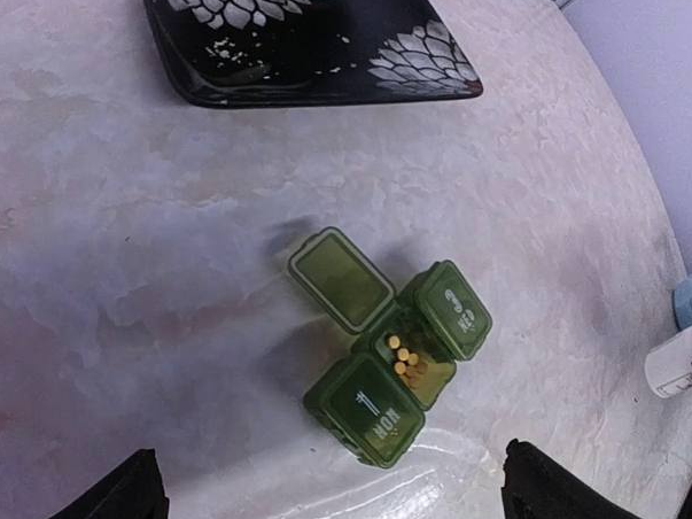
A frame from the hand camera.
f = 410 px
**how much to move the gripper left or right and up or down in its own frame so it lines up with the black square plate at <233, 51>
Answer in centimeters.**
The gripper should go 4.7 centimeters to the left and 10.7 centimeters up.

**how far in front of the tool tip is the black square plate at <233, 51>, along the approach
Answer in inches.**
Something like 5.5 inches.

